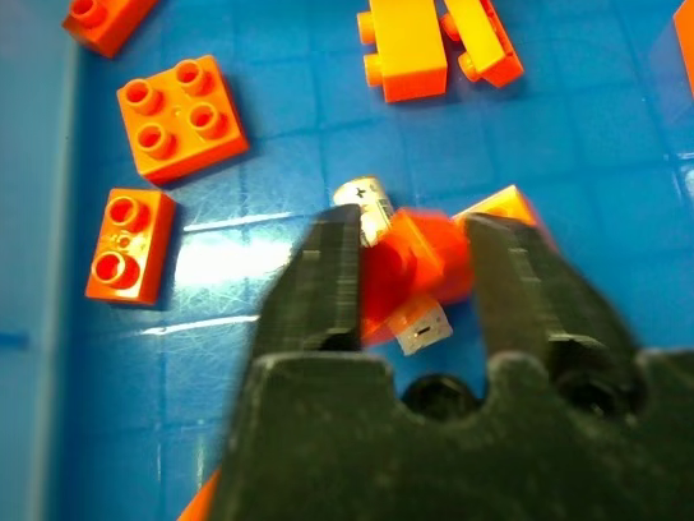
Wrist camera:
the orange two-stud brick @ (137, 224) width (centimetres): 1.8
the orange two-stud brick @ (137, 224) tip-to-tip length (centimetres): 3.1
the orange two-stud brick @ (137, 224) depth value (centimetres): 13.8
